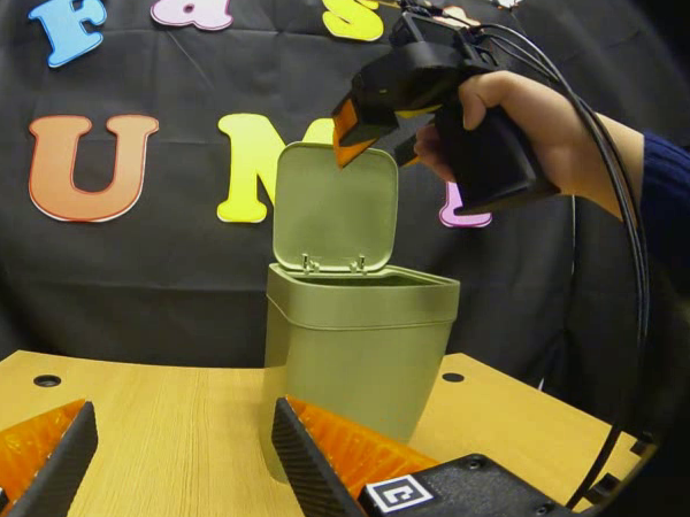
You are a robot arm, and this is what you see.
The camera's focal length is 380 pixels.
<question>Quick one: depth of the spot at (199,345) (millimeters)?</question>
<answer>Somewhere near 730 mm.</answer>
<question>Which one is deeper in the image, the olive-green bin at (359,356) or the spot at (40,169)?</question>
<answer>The spot at (40,169) is the farther one.</answer>
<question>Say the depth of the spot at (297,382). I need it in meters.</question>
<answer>Close to 0.327 m.</answer>
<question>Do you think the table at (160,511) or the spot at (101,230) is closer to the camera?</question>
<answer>The table at (160,511) is closer to the camera.</answer>
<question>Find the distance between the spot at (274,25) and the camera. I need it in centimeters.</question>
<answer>The spot at (274,25) sits about 79.2 cm away.</answer>
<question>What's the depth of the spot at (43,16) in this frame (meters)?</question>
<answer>0.509 m, roughly.</answer>
